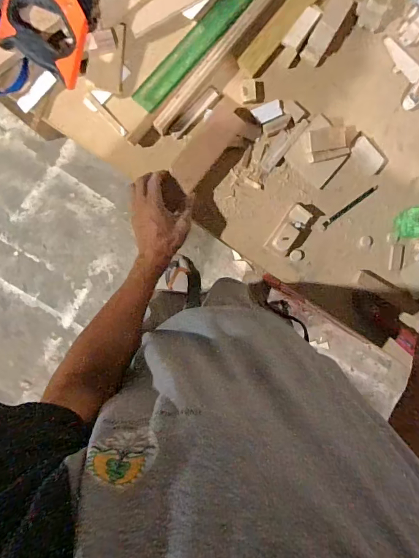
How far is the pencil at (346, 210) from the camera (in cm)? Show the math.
Edges: (323, 227), (377, 185)
Actual size across the line of sight ≈ 12.5 cm
Size in the image = √((377 - 323)² + (227 - 185)²) = 68 px
Focal length ≈ 360 px
Depth = focal length × actual size / size in the image = 360 × 12.5 / 68 = 66.2 cm
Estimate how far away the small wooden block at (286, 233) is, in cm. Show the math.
Edges: (306, 208), (274, 251)
Actual size across the line of sight ≈ 9.5 cm
Size in the image = √((306 - 274)² + (251 - 208)²) = 54 px
Depth = focal length × actual size / size in the image = 360 × 9.5 / 54 = 63.3 cm
